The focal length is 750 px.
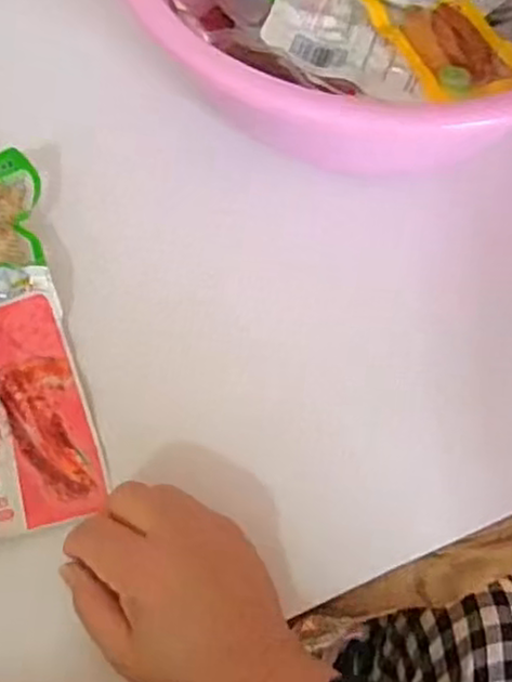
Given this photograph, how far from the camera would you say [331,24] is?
47.6 centimetres

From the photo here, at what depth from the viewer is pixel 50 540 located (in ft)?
1.27

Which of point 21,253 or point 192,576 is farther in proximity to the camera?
point 21,253

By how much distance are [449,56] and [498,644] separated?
351 millimetres

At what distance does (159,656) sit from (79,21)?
17.19 inches

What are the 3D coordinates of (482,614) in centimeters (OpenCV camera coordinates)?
(13.8, 16.8, 45.7)

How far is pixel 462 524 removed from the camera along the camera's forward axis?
41.0 centimetres

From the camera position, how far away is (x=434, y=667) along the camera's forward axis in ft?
1.48

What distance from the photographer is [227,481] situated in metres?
0.42

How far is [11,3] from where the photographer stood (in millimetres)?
547

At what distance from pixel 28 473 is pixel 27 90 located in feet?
0.92

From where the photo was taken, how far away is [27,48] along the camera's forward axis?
53.9 cm

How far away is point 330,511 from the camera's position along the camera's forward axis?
416 millimetres

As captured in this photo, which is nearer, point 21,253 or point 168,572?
point 168,572

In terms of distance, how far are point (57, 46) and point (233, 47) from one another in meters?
0.16

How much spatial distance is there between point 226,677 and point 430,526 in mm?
143

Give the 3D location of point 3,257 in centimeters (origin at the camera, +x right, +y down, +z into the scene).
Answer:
(-15.1, -5.0, 45.3)

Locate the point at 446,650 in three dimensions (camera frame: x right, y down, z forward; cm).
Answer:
(11.5, 18.8, 45.2)

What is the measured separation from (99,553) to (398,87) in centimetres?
32.2

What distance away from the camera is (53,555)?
381 mm
